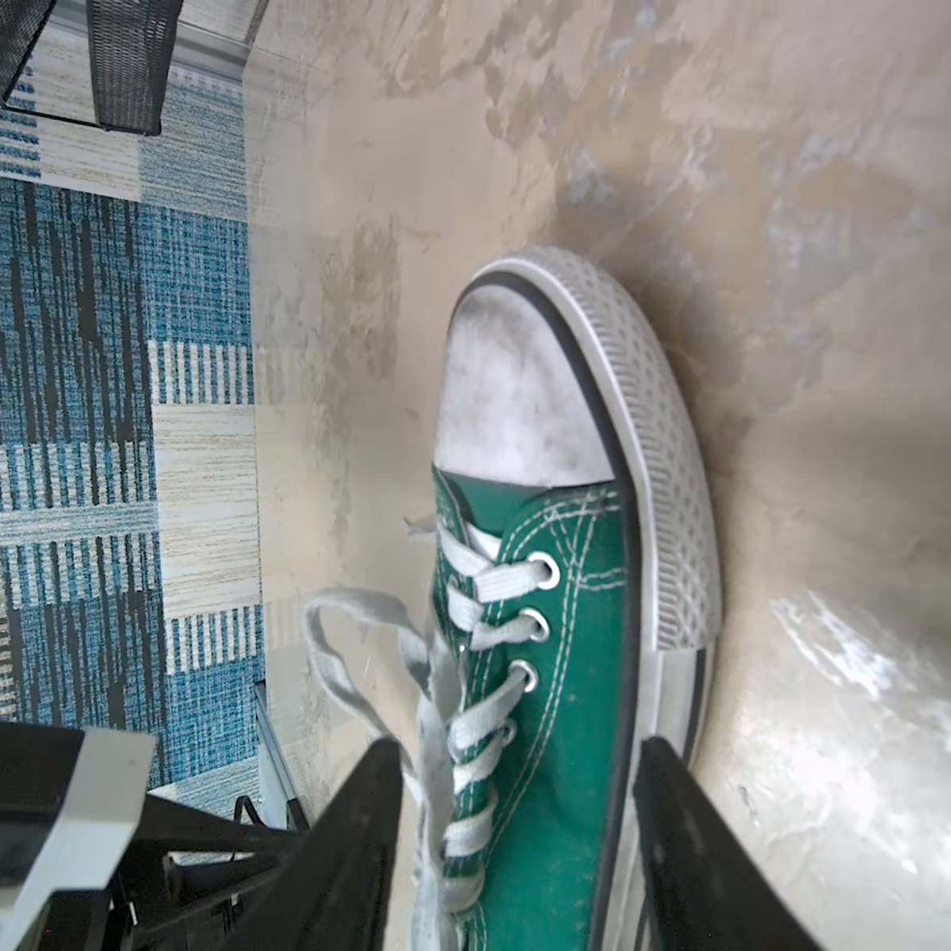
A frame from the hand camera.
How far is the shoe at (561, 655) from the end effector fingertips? 4.5 cm
